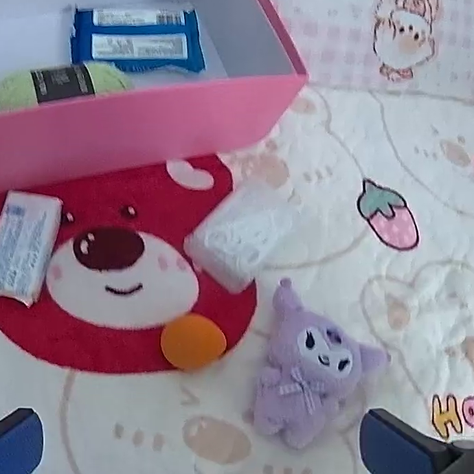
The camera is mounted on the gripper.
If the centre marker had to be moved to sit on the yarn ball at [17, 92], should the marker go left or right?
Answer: left
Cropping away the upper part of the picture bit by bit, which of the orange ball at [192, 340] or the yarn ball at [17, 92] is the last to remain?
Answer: the orange ball
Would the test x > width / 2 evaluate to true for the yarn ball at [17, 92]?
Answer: no
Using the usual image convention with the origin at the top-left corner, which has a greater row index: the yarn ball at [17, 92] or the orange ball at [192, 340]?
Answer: the orange ball
